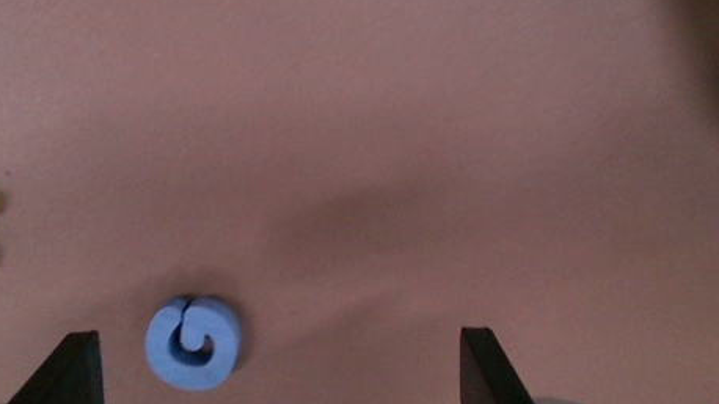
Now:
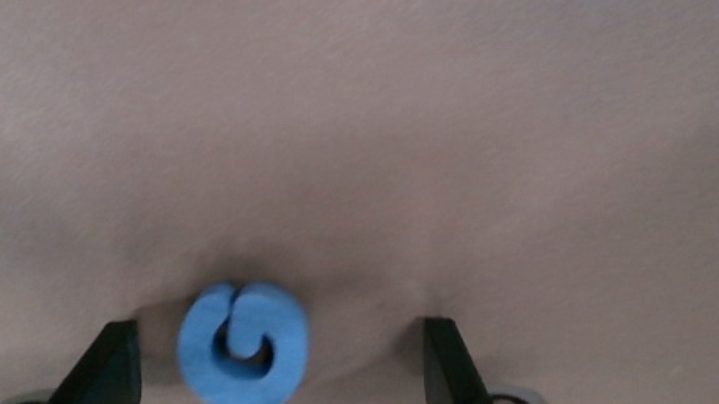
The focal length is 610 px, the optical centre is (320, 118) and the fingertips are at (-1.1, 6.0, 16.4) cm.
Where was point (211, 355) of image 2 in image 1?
[169, 349]
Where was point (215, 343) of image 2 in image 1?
[172, 340]
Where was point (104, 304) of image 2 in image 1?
[93, 312]
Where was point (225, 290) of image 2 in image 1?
[179, 302]
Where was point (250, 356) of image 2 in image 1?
[197, 349]
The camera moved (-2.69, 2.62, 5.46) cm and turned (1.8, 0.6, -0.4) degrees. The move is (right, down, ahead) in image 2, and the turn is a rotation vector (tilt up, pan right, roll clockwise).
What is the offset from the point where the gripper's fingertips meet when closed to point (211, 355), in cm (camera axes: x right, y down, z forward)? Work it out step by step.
Match in image 1: (169, 349)
Lens distortion: small
Without the rotation = (169, 349) rotated by (-1.8, -0.6, 0.4) degrees = (159, 371)
Shift in x = 159 - 211 = -52 px
Pixels from centre = 159 - 320 = -161 px
Depth = (focal length * move right - pixels from centre * move ahead) / shift = (610 * (-2.69) - (-161) * 5.46) / (-52) = (-1640.9 - (-879.06)) / (-52) = -761.84 / (-52) = 14.7 cm
Right of the camera = (x - centre x) * depth / focal length = (211 - 320) * 14.7 / 610 = -2.6 cm
Down from the camera = (y - centre y) * depth / focal length = (355 - 118) * 14.7 / 610 = 5.7 cm
Offset = (right, down, depth) - fingertips = (-2.6, 5.7, 14.7) - (-1.1, 6.0, 16.4) = (-1.5, -0.3, -1.7) cm
Would the fingertips close on that exact spot? yes
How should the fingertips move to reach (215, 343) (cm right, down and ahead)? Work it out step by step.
Match in image 1: (172, 340)
Lens distortion: small
Without the rotation = (172, 340) rotated by (-1.8, -0.6, 0.4) degrees = (162, 361)
Shift in x = 162 - 215 = -53 px
Pixels from centre = 162 - 320 = -158 px
Depth = (focal length * move right - pixels from centre * move ahead) / shift = (610 * (-2.69) - (-158) * 5.46) / (-53) = (-1640.9 - (-862.68)) / (-53) = -778.22 / (-53) = 14.7 cm
Right of the camera = (x - centre x) * depth / focal length = (215 - 320) * 14.7 / 610 = -2.5 cm
Down from the camera = (y - centre y) * depth / focal length = (343 - 118) * 14.7 / 610 = 5.4 cm
Offset = (right, down, depth) - fingertips = (-2.5, 5.4, 14.7) - (-1.1, 6.0, 16.4) = (-1.4, -0.6, -1.7) cm
Would the fingertips close on that exact spot? yes
